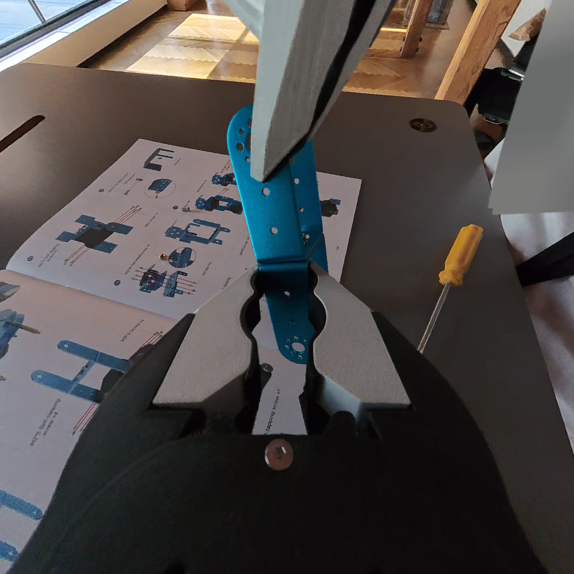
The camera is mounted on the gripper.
Measured from the camera, the farther of the spot at pixel (32, 414) and the spot at pixel (346, 390) is the spot at pixel (32, 414).
The direct distance between the spot at pixel (346, 390) and the spot at pixel (32, 414) works out to 8 in.
From the lens, the spot at pixel (227, 88) is about 15 in away.
The spot at pixel (204, 341) sits 3 in from the camera.
Of the spot at pixel (449, 192) and the spot at pixel (526, 256), the camera is closer to the spot at pixel (526, 256).
